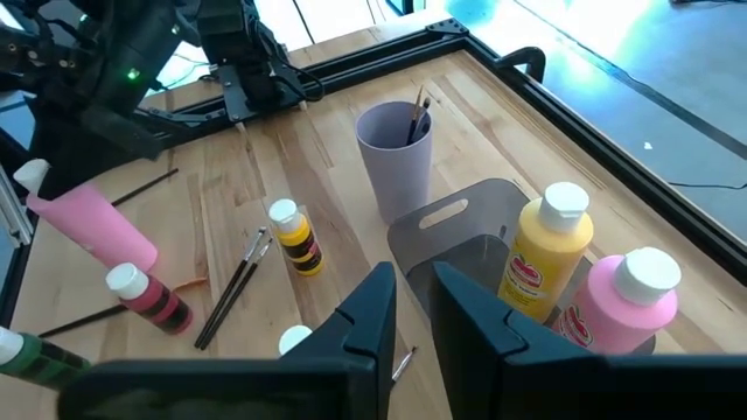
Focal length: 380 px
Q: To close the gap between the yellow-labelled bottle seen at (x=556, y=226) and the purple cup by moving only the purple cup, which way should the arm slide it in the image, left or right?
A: right
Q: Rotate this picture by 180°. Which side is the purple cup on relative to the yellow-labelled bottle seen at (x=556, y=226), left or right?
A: right
